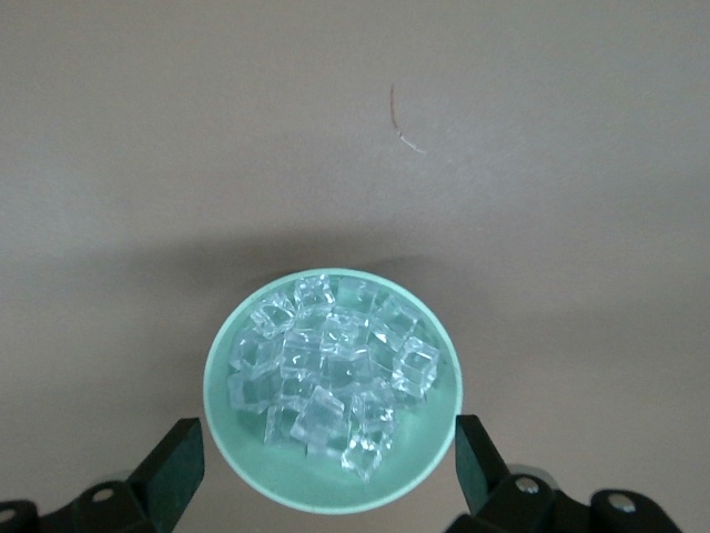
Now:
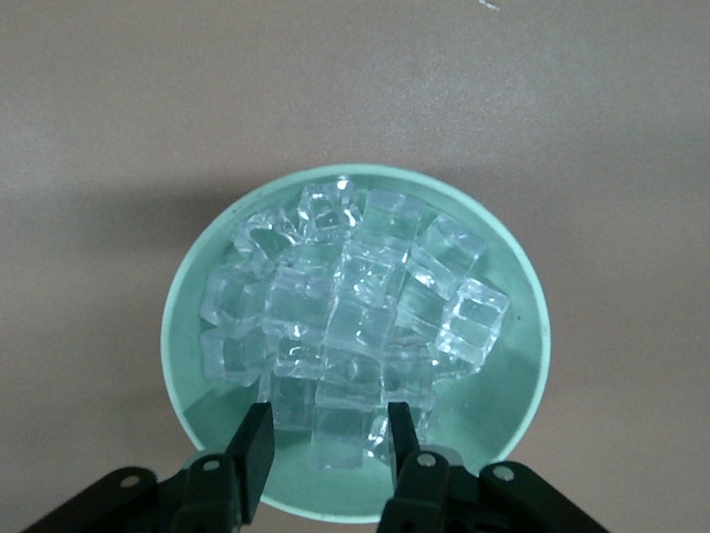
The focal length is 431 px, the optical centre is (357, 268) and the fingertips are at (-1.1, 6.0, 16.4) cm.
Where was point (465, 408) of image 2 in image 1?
[414, 429]
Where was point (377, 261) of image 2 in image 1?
[348, 326]
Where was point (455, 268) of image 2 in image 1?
[400, 330]
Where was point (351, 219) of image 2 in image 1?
[329, 299]
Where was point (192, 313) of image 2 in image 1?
[223, 362]
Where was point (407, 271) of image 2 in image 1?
[370, 331]
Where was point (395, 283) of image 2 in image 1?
[361, 340]
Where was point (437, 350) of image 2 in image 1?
[391, 387]
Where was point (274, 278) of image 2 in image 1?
[282, 339]
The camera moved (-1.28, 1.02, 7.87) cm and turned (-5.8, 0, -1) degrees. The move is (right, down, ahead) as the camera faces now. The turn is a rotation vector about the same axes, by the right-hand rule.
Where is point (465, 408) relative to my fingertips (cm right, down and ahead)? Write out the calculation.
Same point in image 1: (414, 429)
Lens distortion: small
Without the rotation = (414, 429) rotated by (5.8, 0, 1) degrees = (410, 382)
Parallax in x = 410 - 465 = -55 px
Pixels from centre = 410 - 357 = 53 px
Depth = (focal length * move right - pixels from centre * move ahead) / parallax = (431 * (-1.28) - 53 * 7.87) / (-55) = (-551.68 - 417.11) / (-55) = -968.79 / (-55) = 17.6 cm
Right of the camera = (x - centre x) * depth / focal length = (465 - 357) * 17.6 / 431 = 4.4 cm
Down from the camera = (y - centre y) * depth / focal length = (408 - 268) * 17.6 / 431 = 5.7 cm
Offset = (right, down, depth) - fingertips = (4.4, 5.7, 17.6) - (-1.1, 6.0, 16.4) = (5.5, -0.3, 1.2) cm
Would closing now pinch that exact spot? no
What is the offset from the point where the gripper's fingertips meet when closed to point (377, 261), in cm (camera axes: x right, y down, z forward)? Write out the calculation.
Same point in image 1: (348, 326)
Lens distortion: small
Without the rotation = (348, 326) rotated by (5.8, 0, 1) degrees = (347, 282)
Parallax in x = 347 - 377 = -30 px
Pixels from centre = 347 - 357 = -10 px
Depth = (focal length * move right - pixels from centre * move ahead) / parallax = (431 * (-1.28) - (-10) * 7.87) / (-30) = (-551.68 - (-78.7)) / (-30) = -472.98 / (-30) = 15.8 cm
Right of the camera = (x - centre x) * depth / focal length = (377 - 357) * 15.8 / 431 = 0.7 cm
Down from the camera = (y - centre y) * depth / focal length = (261 - 268) * 15.8 / 431 = -0.3 cm
Offset = (right, down, depth) - fingertips = (0.7, -0.3, 15.8) - (-1.1, 6.0, 16.4) = (1.8, -6.3, -0.6) cm
Would closing now pinch that exact spot? no
